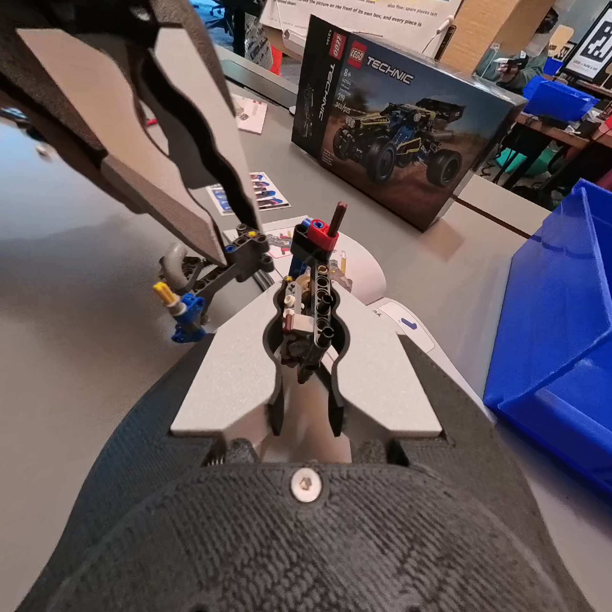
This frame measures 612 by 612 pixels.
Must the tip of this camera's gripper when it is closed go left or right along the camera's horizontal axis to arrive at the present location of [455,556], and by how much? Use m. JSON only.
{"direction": "right", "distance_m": 0.024}

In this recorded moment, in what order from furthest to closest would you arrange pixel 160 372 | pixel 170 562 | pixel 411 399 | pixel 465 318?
1. pixel 465 318
2. pixel 160 372
3. pixel 411 399
4. pixel 170 562

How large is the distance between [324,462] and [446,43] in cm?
49.9

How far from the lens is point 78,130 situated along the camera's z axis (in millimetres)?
95

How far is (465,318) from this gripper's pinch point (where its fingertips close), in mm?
196

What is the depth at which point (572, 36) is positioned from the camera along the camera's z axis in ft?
8.62

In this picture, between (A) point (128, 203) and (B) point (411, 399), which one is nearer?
(B) point (411, 399)

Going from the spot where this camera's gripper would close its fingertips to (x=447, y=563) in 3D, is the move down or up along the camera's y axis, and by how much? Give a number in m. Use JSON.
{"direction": "down", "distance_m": 0.055}

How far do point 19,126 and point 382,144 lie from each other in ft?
1.32

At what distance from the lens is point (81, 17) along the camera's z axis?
102 mm

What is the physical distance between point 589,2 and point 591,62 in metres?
1.94

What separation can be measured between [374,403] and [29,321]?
0.22m

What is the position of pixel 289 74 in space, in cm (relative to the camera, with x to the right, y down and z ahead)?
(-20.6, -296.1, 328.7)

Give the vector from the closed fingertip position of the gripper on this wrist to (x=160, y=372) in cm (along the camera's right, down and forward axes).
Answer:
(-9.3, 5.6, 1.1)

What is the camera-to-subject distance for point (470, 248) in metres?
0.35

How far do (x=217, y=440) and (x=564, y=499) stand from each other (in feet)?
0.81

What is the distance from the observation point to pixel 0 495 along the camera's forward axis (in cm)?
11.6

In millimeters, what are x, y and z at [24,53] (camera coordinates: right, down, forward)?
(-95, -85, 86)

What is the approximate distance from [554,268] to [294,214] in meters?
0.25

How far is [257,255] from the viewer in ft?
0.51

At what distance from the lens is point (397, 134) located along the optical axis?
0.30 meters

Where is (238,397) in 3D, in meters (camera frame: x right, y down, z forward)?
(-0.019, 0.025, 0.071)

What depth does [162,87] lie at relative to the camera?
12.1cm

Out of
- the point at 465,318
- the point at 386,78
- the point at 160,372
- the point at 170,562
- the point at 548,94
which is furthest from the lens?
the point at 548,94

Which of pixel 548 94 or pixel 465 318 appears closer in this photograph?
pixel 465 318

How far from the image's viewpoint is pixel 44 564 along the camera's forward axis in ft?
0.35

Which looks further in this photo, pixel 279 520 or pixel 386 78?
pixel 386 78
